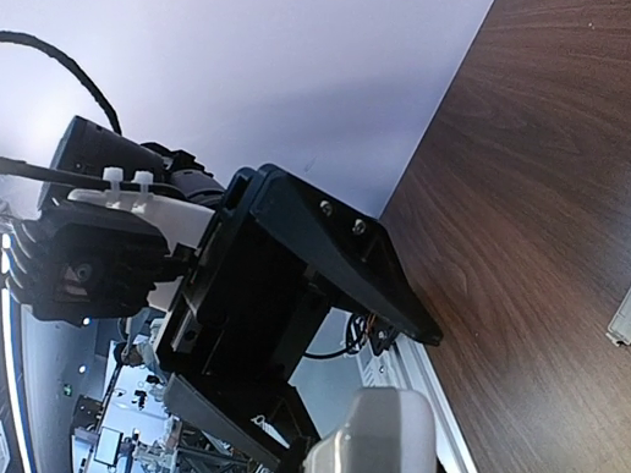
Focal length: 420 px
The spot at 149,440 has a depth from the camera of 3.04 m.
In terms of distance to the camera, between the spot at 207,45 and the spot at 37,418 the larger belongs to the spot at 37,418.
Between the spot at 95,472 and the spot at 114,395, the one closer to the camera is the spot at 95,472.
